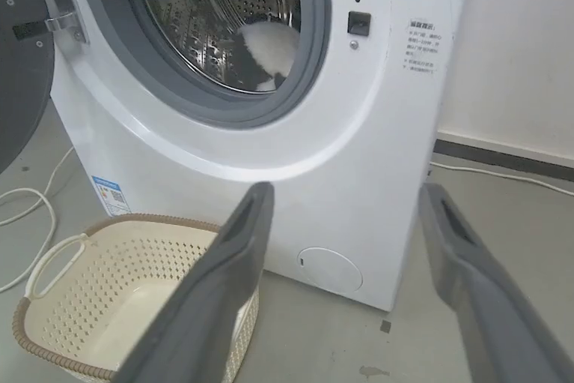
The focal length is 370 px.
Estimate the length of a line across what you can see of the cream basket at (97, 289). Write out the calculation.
True size ≈ 23.8 cm
Opposite edges: (45, 360), (152, 215)
Size in pixels = sqrt((152 - 45)^2 + (360 - 215)^2) = 180 px
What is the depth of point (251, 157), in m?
0.529
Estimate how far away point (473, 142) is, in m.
0.954
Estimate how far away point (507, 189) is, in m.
0.917
